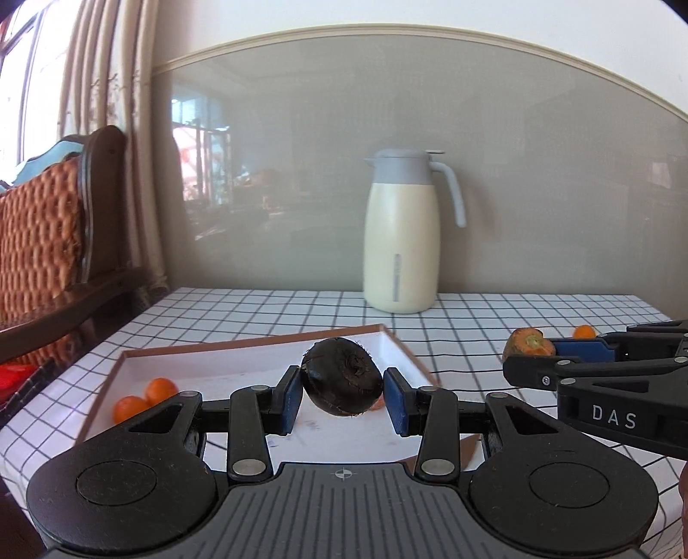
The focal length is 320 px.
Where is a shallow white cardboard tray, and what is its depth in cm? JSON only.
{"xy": [213, 369], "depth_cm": 35.9}
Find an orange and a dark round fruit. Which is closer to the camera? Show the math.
Orange: at (158, 389), depth ≈ 28.1 cm
Dark round fruit: at (340, 377), depth ≈ 13.9 cm
Depths: 13.9 < 28.1
Answer: dark round fruit
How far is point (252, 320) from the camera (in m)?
0.52
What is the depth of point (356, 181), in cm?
61.0
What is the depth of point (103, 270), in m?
0.55
